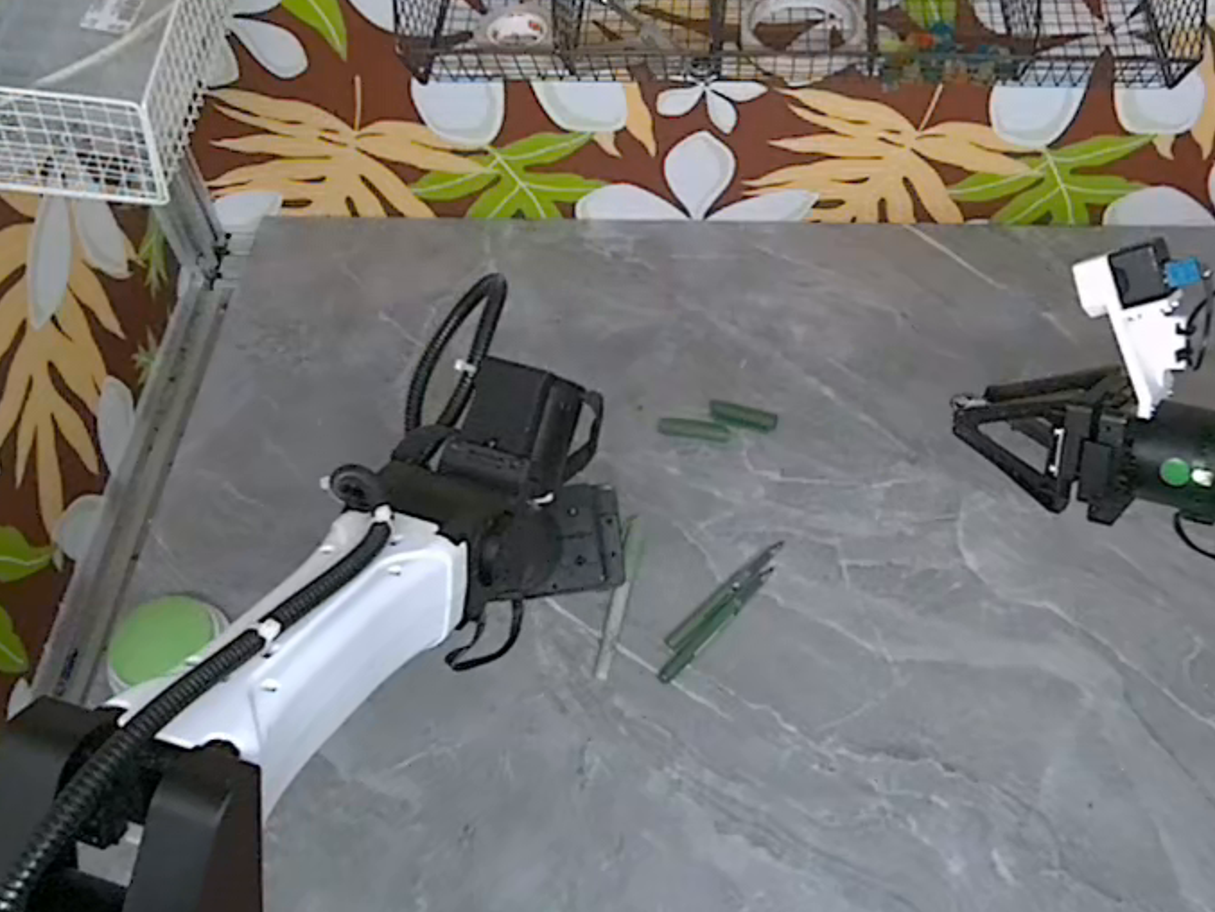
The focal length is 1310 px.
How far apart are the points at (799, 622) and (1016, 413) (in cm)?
33.2
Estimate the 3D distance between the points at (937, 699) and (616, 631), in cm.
24.0
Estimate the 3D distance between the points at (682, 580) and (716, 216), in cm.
39.6
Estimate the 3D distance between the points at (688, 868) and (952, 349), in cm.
49.8
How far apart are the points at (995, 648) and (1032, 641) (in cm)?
2.8
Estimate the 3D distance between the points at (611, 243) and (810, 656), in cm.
46.1
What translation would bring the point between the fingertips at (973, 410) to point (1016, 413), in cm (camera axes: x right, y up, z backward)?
1.5, -0.1, 5.3
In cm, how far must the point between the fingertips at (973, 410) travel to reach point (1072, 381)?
6.0
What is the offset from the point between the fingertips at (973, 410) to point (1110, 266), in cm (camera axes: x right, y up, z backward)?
6.2, 7.9, 6.9
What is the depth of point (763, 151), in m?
1.188
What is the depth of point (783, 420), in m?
1.103
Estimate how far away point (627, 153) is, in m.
1.197
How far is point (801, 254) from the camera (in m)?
1.226
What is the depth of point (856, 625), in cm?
98.7
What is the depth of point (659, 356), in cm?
115.2
